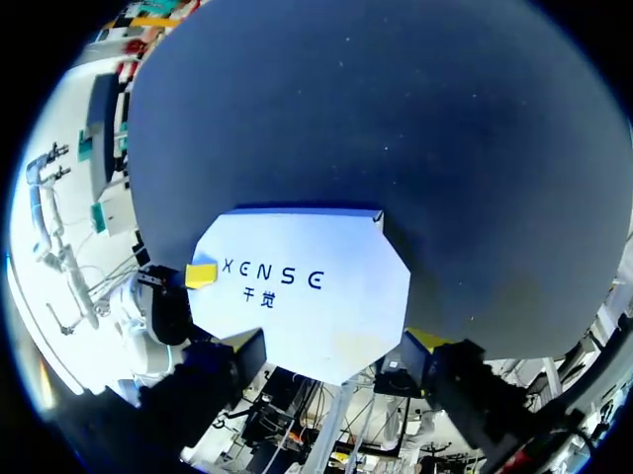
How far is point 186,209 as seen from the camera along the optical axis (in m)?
0.315

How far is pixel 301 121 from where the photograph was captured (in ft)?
0.625

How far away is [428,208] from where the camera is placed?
189 mm

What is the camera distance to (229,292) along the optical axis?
0.204m

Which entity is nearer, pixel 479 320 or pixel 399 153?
pixel 399 153

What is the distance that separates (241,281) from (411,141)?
221 mm

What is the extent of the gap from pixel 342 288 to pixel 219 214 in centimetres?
24.0

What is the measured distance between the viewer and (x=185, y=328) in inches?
9.63

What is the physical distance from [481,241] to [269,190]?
25.4 centimetres

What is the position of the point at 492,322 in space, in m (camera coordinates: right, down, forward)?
(0.224, 0.096, 0.212)

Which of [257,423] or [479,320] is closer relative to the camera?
[479,320]

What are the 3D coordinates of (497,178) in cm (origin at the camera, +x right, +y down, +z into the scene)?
(16.7, -7.5, 14.7)

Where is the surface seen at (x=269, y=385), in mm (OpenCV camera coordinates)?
(-453, 975, 1257)

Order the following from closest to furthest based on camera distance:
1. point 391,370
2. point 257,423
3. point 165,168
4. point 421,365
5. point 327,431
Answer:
1. point 421,365
2. point 165,168
3. point 327,431
4. point 391,370
5. point 257,423

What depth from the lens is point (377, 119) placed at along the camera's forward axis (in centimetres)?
16.7

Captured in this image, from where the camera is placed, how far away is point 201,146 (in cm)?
24.5

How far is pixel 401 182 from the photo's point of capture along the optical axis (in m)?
0.188

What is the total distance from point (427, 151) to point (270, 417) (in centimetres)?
248.2

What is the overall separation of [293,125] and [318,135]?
0.034 metres

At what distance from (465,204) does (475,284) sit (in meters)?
0.099

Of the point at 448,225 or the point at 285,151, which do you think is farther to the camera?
the point at 285,151

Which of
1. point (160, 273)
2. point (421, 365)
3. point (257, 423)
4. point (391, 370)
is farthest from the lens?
point (257, 423)

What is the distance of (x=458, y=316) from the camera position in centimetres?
22.7
